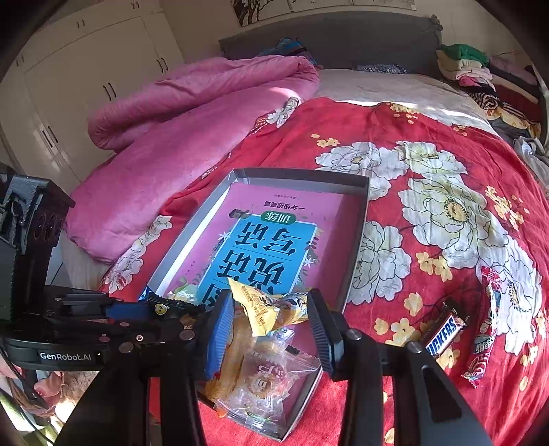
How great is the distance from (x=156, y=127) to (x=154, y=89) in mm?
197

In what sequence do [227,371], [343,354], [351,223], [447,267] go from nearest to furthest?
[343,354], [227,371], [447,267], [351,223]

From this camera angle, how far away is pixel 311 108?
1.674 feet

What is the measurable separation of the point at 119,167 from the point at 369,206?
0.504m

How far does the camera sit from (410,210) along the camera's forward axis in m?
0.231

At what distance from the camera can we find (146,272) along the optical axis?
30.4 cm

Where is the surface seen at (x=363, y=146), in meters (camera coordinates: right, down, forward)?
(0.174, -0.180, 0.349)

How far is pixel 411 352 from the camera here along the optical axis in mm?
61

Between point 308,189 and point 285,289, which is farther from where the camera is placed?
point 308,189

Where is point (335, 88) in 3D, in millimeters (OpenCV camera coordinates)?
(290, -698, 752)

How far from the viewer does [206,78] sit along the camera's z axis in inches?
22.08

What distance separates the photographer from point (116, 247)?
336 mm

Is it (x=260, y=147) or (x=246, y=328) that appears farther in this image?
(x=260, y=147)

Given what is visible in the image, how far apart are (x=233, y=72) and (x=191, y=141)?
427mm

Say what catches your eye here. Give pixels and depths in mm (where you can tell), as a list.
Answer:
- pink quilt (191,113): 542 mm
- clear-wrapped pastry (268,377)
- red packet (485,326)
- bedspread (428,164): 270 mm
- yellow packet (260,308)
- shallow grey box (302,175): 296 mm

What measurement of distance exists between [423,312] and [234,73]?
0.848 meters

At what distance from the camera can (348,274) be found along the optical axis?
191 millimetres

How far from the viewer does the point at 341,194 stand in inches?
10.79
